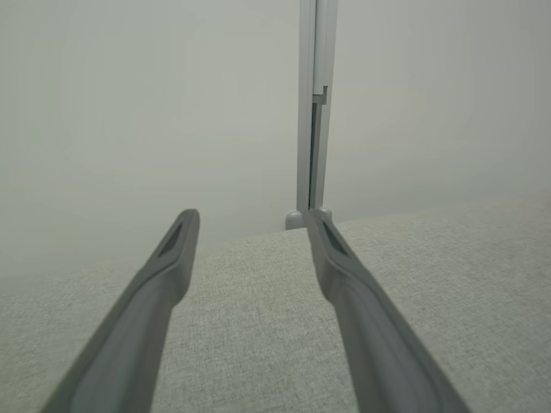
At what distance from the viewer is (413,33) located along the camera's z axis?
54.9 centimetres

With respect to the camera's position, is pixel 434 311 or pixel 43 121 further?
pixel 43 121

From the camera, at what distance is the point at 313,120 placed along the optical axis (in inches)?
23.33

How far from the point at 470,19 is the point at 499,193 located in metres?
0.466

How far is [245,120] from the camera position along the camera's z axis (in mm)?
539

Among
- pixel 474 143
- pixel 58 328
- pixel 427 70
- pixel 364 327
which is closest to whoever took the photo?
pixel 364 327

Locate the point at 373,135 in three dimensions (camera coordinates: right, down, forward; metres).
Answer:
(0.213, -0.156, 0.624)

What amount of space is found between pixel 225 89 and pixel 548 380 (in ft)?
1.726

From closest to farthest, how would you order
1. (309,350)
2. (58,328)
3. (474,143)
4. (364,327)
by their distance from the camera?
(364,327) < (309,350) < (58,328) < (474,143)

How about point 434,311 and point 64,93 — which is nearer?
point 434,311

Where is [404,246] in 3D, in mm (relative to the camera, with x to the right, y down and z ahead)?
(128, 40, 289)

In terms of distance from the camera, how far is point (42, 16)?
15.35 inches

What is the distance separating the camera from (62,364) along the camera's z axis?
0.176 metres

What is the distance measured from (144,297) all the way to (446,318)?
0.688ft

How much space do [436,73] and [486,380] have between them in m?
0.619

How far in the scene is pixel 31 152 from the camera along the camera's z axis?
466 millimetres

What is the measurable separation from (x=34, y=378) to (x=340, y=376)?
0.620ft

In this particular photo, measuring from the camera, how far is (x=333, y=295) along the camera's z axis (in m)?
0.084

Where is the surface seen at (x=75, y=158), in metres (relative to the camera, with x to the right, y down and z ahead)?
(-0.365, -0.087, 0.489)

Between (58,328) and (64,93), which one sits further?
(64,93)

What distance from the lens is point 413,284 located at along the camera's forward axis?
23.4cm

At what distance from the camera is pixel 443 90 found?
620mm

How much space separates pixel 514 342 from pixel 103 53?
60.2 cm
